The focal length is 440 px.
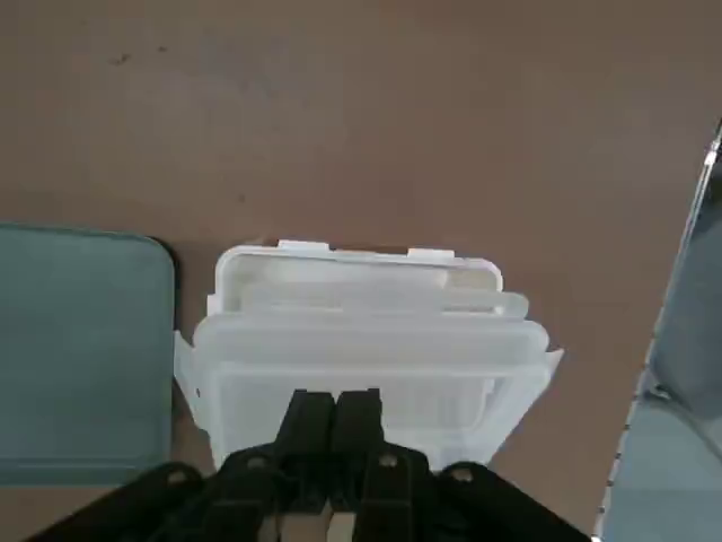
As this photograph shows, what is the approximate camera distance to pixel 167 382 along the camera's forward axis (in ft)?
1.380

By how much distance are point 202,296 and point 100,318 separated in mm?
92

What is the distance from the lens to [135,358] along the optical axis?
16.18 inches

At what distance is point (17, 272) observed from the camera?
37.8cm

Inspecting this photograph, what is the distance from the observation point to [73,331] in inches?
15.62

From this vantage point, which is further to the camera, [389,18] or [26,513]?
[26,513]

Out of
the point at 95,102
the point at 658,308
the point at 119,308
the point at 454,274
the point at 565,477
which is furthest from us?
the point at 565,477

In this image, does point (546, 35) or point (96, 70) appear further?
point (546, 35)

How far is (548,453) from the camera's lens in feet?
1.709

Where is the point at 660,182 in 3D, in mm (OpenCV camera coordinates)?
(317, -100, 463)

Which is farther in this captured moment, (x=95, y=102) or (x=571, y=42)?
(x=571, y=42)

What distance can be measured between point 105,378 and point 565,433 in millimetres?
506

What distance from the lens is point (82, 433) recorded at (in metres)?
0.420

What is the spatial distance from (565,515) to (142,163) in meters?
0.628

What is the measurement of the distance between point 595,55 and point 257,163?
0.341 meters

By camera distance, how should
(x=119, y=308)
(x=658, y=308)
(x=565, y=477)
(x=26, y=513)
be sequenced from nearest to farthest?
(x=119, y=308) < (x=26, y=513) < (x=658, y=308) < (x=565, y=477)

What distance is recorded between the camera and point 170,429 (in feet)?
1.412

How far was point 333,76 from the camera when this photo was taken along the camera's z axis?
0.388 meters

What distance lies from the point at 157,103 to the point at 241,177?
0.302 ft

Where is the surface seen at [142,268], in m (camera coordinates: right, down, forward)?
(-0.201, -0.007, 0.393)

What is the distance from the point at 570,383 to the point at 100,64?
0.565 meters

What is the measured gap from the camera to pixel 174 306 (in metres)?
0.405

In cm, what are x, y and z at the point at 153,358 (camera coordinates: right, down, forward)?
(-20.1, 7.9, 41.4)
